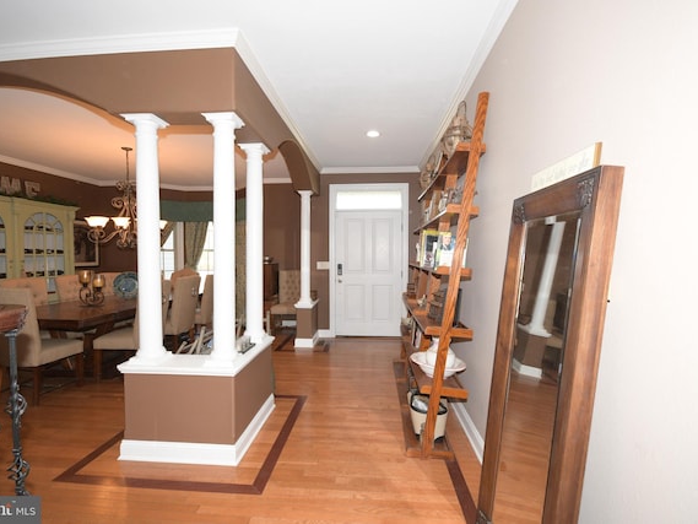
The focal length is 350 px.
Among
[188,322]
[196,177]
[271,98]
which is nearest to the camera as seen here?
[271,98]

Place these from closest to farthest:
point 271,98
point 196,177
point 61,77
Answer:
point 61,77 < point 271,98 < point 196,177

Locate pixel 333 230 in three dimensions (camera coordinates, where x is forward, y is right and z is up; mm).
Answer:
(5593, -250, 505)

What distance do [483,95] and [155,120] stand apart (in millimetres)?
2074

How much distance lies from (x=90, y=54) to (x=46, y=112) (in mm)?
1865

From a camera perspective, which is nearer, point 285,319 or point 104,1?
point 104,1

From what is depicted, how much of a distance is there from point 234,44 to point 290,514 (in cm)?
267

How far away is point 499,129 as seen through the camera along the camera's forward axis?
7.01 feet

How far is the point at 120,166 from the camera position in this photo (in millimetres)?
5561

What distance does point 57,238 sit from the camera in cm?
535

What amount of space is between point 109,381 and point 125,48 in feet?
10.6

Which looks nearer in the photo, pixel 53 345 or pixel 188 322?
pixel 53 345

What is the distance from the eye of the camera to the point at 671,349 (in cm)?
91

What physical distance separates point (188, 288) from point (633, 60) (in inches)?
163

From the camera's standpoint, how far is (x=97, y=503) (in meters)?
1.93

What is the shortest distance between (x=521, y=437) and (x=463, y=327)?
119cm

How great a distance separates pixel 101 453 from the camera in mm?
2406

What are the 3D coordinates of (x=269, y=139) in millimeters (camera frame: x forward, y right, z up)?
(2845, -640, 987)

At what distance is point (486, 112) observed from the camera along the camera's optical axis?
88.9 inches

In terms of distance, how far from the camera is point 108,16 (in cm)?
196

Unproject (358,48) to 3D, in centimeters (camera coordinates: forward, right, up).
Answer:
(229, 6, 138)

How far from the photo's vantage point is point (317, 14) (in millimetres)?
1957

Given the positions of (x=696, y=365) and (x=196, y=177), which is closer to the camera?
(x=696, y=365)
